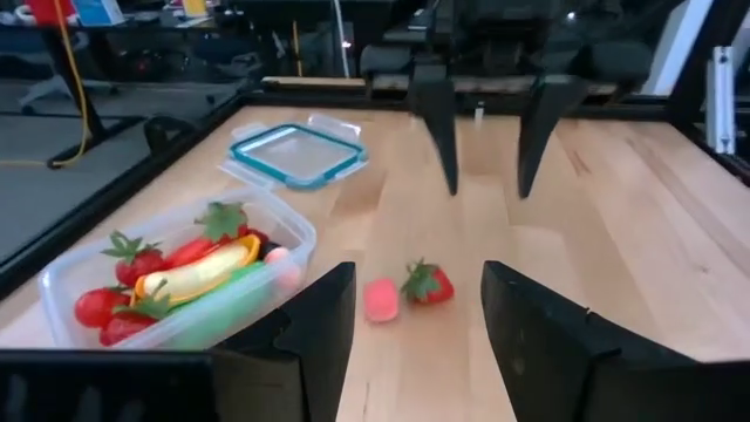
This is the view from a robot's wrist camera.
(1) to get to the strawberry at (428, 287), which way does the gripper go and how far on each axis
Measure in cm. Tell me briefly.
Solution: Head 2.7 centimetres to the right, 9.5 centimetres down and 15.6 centimetres forward.
